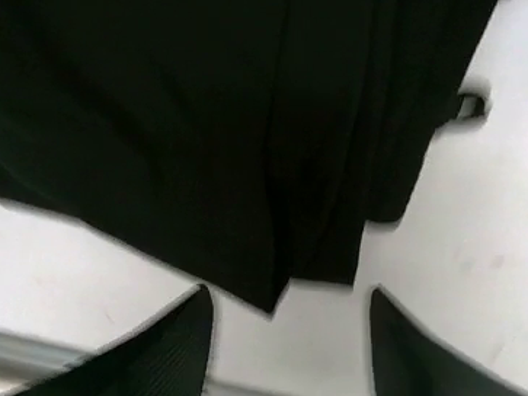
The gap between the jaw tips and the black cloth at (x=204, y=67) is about 0.122m.
